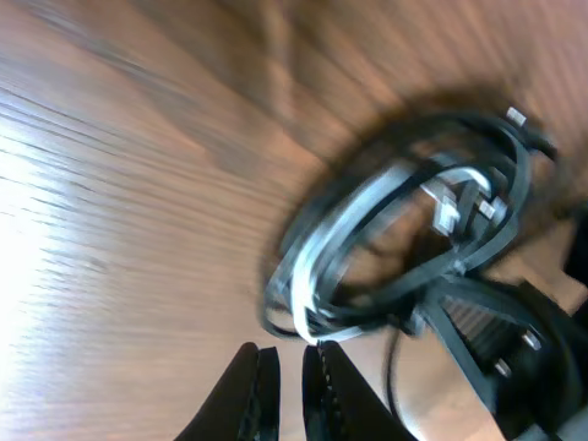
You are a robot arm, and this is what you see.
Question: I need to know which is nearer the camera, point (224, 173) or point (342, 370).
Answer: Point (342, 370).

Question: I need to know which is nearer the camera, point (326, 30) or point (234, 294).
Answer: Point (326, 30).

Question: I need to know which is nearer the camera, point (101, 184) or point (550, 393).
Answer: Point (101, 184).

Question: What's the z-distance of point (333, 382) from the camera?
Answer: 0.072 metres.

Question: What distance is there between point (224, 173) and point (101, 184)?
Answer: 0.038 metres.

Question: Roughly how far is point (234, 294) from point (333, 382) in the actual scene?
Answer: 0.107 metres.

